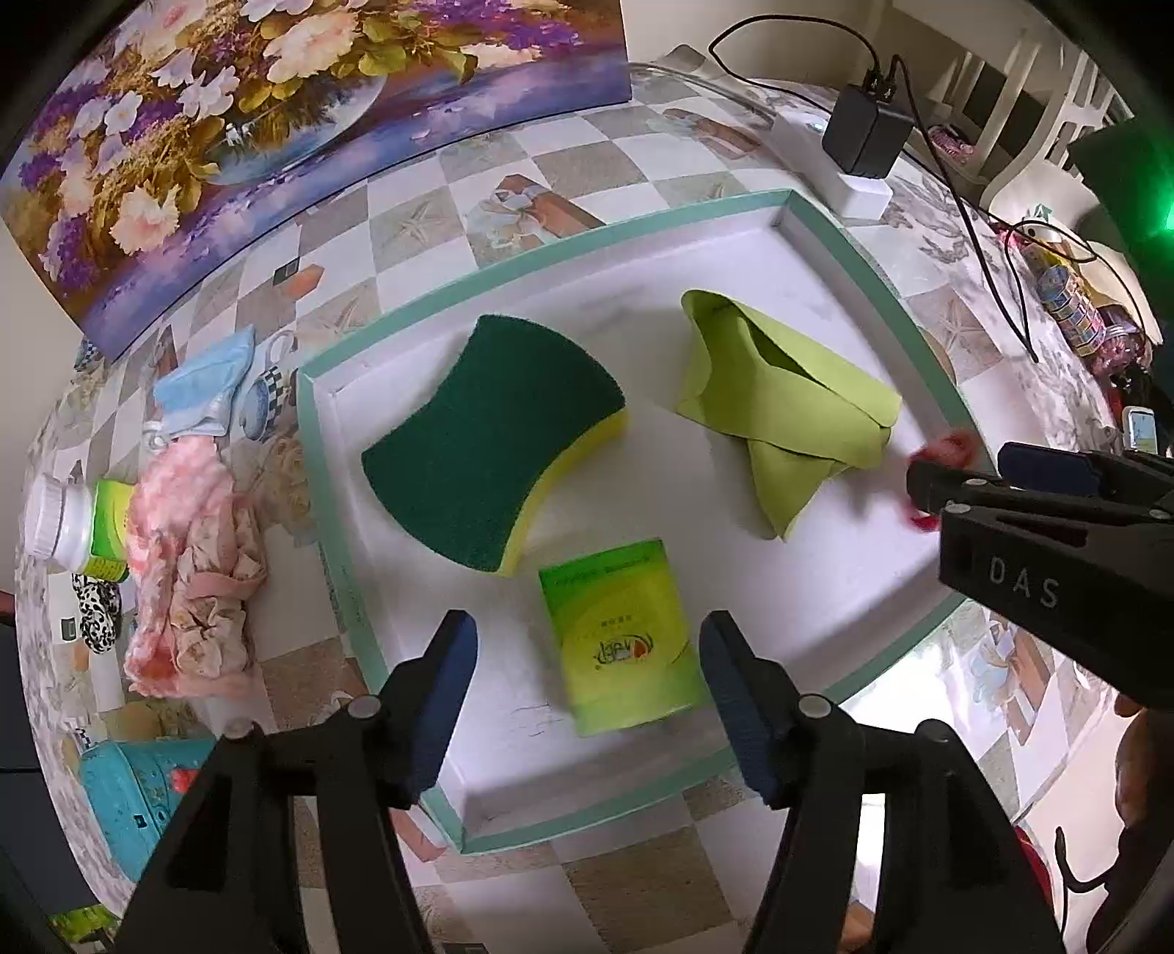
<question>To hold on to the folded lime cloth at <786, 404> for as long as possible while panning, which way should the camera go, left or right? Format: JSON</question>
<answer>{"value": "right"}</answer>
<question>After mirroring the image top-to-bottom, which would appear higher, the green tissue pack at <619, 635> or the green-and-yellow sponge at <492, 441>? Format: JSON</question>
<answer>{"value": "the green tissue pack"}</answer>
